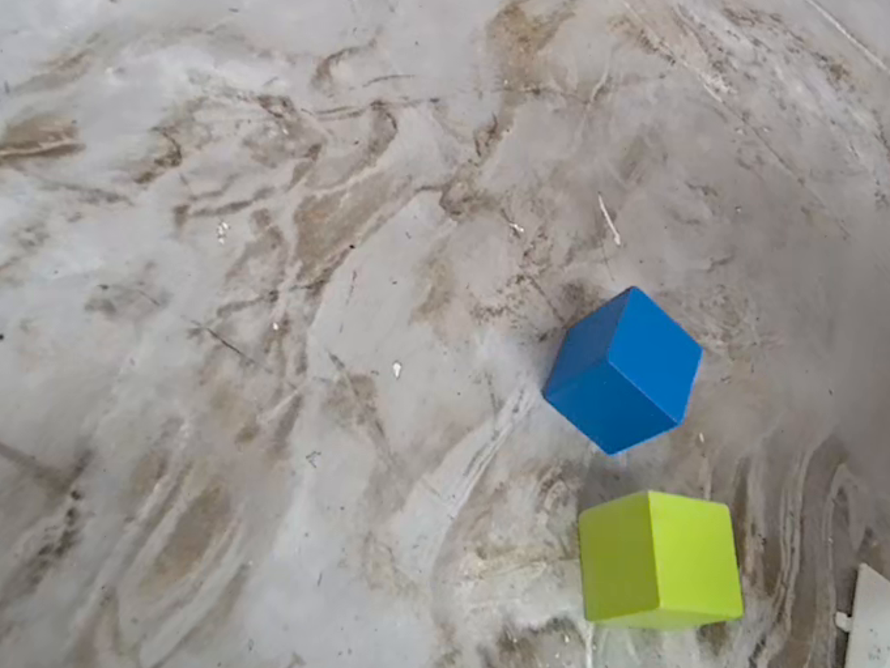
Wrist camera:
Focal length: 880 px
Measured across, the lime green cube at 655,540 comes to forty-one millimetres.
Between the lime green cube at 655,540 and the solid blue cube at 620,382, the distance is forty-three millimetres.
